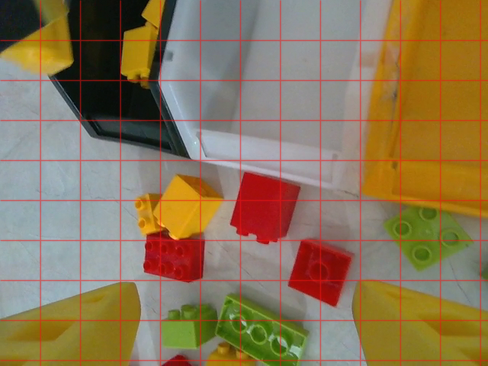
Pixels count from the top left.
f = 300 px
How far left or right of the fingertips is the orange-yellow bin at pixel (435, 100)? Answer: Right: 11.5 centimetres
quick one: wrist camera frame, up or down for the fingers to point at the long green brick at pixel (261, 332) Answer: Down
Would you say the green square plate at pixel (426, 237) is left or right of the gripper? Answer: Right
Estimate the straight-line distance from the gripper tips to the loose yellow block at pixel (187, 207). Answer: ~13.7 centimetres
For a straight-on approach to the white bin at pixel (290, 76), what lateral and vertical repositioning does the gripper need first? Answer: Right: 3.5 centimetres / up: 4.6 centimetres
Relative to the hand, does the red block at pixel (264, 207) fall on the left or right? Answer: Right
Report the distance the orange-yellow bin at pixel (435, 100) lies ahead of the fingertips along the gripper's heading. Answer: ~11.5 centimetres
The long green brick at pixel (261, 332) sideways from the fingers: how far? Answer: Right: 1.3 centimetres
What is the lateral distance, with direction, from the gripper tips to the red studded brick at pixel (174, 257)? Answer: Left: 5.5 centimetres
